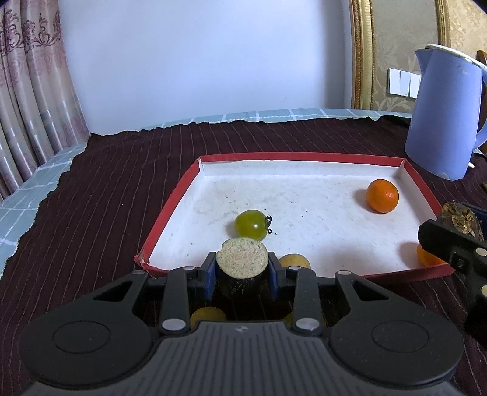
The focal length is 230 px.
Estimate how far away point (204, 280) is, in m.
0.102
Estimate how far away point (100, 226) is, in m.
0.276
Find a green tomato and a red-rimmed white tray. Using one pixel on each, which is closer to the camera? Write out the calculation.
Green tomato: pixel (252, 224), depth ~ 21.6 cm
Red-rimmed white tray: pixel (313, 194), depth ~ 27.9 cm
Comparison: 21.6 < 27.9
Answer: green tomato
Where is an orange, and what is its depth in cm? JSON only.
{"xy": [383, 194], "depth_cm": 22.4}
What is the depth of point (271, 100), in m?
0.783
